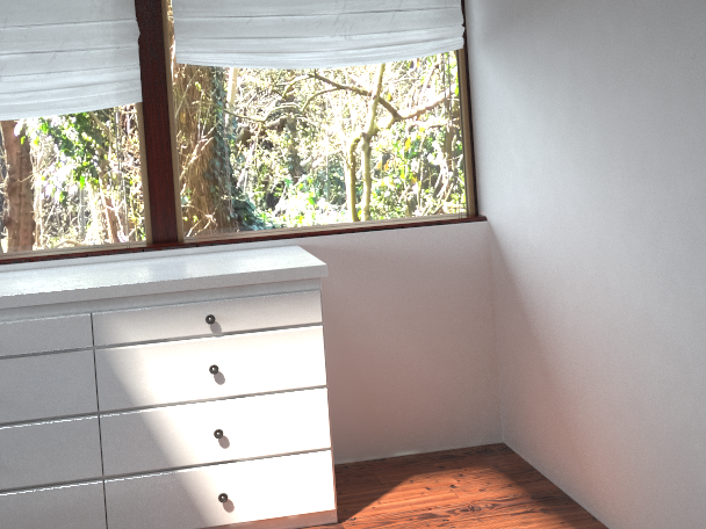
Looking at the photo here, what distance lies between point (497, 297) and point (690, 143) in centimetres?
160

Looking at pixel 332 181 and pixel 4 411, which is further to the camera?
pixel 332 181

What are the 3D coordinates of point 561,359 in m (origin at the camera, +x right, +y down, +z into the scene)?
(0.72, 0.32, 3.60)

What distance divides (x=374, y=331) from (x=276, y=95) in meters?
1.01

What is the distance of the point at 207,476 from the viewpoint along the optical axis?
3.40m

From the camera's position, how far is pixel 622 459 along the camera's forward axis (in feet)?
10.6

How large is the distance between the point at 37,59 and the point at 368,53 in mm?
1279

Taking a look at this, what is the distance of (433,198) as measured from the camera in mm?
4205

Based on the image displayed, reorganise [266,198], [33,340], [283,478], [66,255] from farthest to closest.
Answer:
1. [266,198]
2. [66,255]
3. [283,478]
4. [33,340]

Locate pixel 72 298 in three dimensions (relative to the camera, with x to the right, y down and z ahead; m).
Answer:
(-0.89, 0.11, 3.23)

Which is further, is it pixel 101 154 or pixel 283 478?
pixel 101 154

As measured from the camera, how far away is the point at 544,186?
3.57 meters

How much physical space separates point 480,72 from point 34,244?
188 centimetres

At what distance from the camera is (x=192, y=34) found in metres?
3.79

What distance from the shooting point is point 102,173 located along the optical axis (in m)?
3.89

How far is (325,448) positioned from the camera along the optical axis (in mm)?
3503

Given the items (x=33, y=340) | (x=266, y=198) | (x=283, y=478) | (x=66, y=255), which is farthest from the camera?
(x=266, y=198)

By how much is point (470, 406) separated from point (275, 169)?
4.07ft

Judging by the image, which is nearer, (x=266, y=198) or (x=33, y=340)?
(x=33, y=340)

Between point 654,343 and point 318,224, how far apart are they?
1.57 metres

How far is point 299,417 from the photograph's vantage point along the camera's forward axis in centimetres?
345

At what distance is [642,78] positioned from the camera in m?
2.82

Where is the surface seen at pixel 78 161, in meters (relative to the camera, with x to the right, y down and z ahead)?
(-1.06, -0.40, 3.86)
